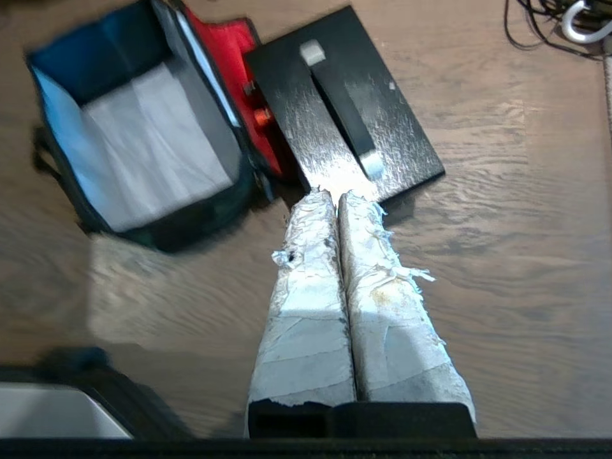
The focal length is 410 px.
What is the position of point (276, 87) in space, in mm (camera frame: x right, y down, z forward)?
(-40, -187, 544)

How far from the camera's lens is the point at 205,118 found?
2.194 feet

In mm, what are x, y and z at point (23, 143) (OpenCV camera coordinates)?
(-478, -146, 683)

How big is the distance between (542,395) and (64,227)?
794 millimetres

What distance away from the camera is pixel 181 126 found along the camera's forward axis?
67.9 centimetres

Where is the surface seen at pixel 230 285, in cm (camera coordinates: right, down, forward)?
(-12.1, 8.8, 64.7)

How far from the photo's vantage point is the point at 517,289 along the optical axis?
644 mm

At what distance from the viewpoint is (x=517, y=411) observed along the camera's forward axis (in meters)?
0.624

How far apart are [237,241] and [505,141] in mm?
464

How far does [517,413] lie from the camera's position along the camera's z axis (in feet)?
2.046

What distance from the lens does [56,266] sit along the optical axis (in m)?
0.654

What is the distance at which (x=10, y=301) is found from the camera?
2.120ft

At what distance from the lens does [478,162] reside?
671 mm

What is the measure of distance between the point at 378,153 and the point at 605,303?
0.443 m

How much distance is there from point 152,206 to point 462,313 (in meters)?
0.513

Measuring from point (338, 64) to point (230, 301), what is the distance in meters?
0.381

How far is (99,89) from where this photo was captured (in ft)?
2.176

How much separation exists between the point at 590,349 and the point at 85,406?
27.24 inches
